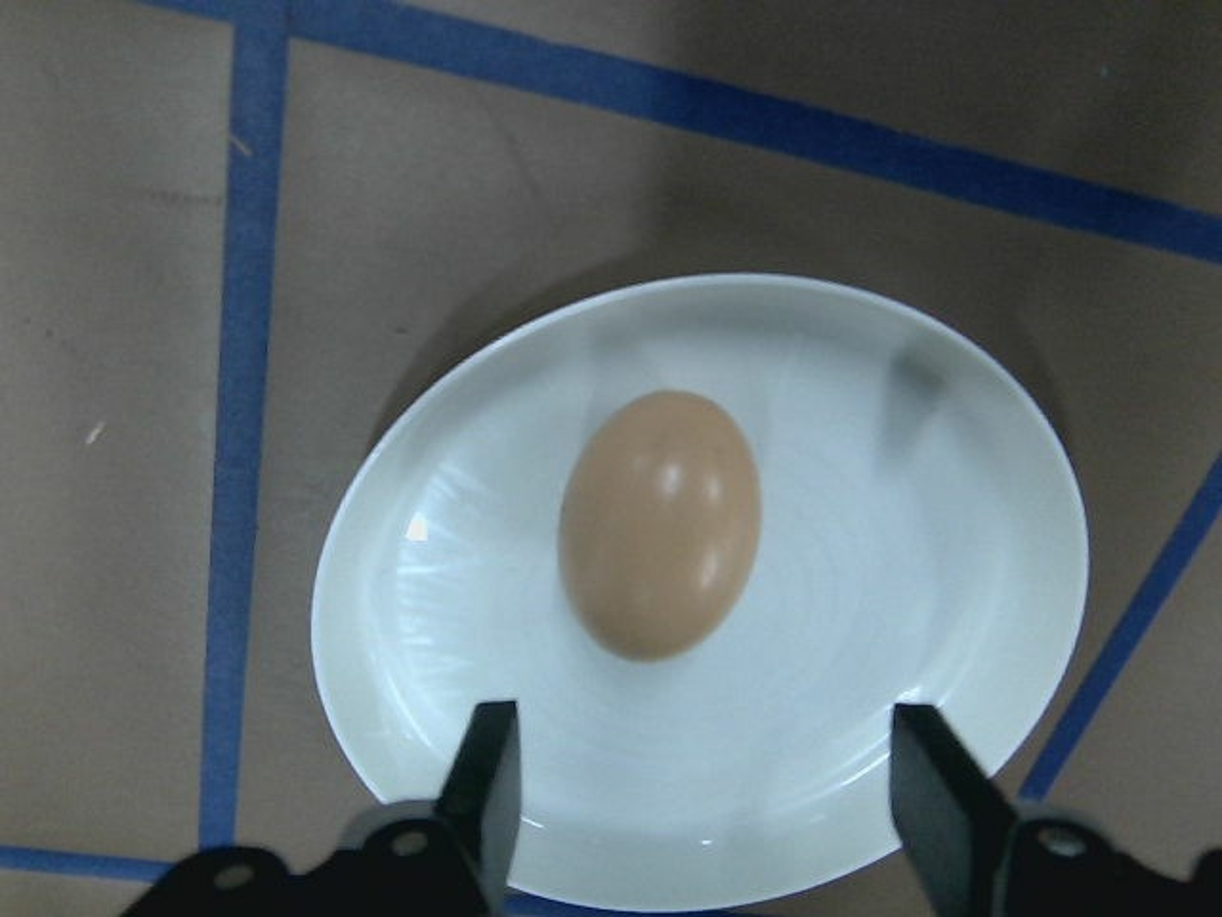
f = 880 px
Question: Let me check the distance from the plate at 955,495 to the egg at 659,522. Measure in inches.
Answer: roughly 2.9 inches

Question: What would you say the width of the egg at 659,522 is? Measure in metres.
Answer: roughly 0.048 metres

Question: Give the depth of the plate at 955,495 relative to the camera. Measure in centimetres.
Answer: roughly 21.5 centimetres

